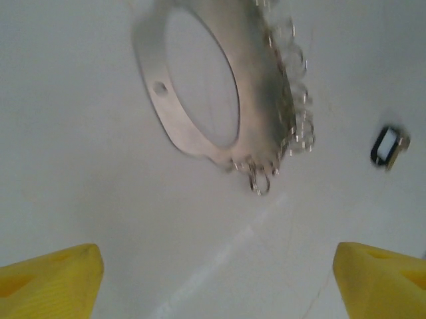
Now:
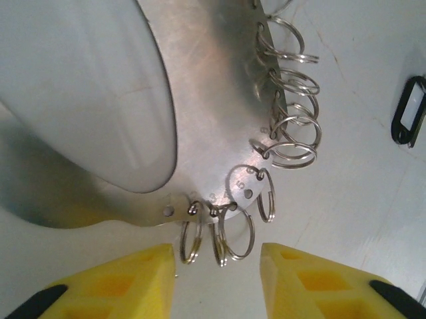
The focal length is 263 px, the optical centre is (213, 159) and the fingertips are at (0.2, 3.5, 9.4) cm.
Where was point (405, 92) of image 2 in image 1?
[381, 134]
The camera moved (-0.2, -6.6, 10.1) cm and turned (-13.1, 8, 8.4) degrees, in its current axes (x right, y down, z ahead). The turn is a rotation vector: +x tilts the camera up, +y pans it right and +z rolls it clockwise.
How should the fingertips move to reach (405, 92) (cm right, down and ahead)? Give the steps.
Same point in image 1: (381, 134)
Lens distortion: small
Corrected for the turn = (381, 134) rotated by (13.1, -8, -8.4) degrees = (332, 54)
Parallax in x = 332 - 405 = -73 px
Pixels from centre = 332 - 213 = 119 px
Depth = (focal length * move right - pixels from centre * move ahead) / parallax = (263 * (-0.2) - 119 * 10.1) / (-73) = (-52.6 - 1201.9) / (-73) = -1254.5 / (-73) = 17.2 cm
Right of the camera: about 12.8 cm
Down from the camera: about -4.4 cm
From the fingertips = (right, down, depth) - fingertips = (12.8, -4.4, 17.2) - (0.2, 3.5, 9.4) = (12.6, -7.9, 7.8) cm
Between the fingers? no
